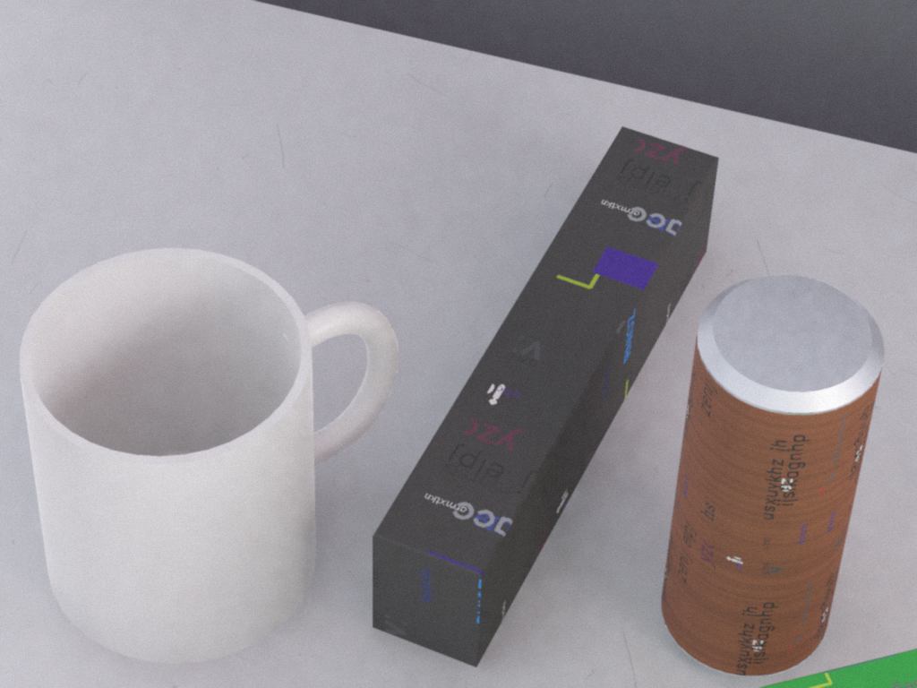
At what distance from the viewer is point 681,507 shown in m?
0.813

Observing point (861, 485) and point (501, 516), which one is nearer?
point (501, 516)

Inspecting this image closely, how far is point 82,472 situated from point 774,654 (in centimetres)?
22.0

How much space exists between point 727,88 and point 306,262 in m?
0.208

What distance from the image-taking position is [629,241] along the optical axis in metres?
0.909

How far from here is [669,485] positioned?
900 millimetres

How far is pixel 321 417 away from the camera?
3.005 ft

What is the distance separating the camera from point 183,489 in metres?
0.784

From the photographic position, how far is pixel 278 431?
79.0 centimetres

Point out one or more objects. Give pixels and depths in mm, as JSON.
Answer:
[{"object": "mug", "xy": [183, 391], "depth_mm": 877}, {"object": "box", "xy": [542, 399], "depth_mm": 860}]

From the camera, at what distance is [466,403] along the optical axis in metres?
0.858

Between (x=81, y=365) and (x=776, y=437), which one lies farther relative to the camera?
(x=81, y=365)

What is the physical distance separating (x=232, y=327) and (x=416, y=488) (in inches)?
3.07

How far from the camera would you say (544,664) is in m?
0.850

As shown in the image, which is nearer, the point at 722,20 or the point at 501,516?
the point at 501,516

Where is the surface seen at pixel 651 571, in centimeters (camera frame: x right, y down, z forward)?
(6.2, 7.3, 87.6)

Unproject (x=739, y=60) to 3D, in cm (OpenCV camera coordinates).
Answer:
(11.0, -11.1, 106.3)

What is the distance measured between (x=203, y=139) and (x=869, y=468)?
0.279 metres
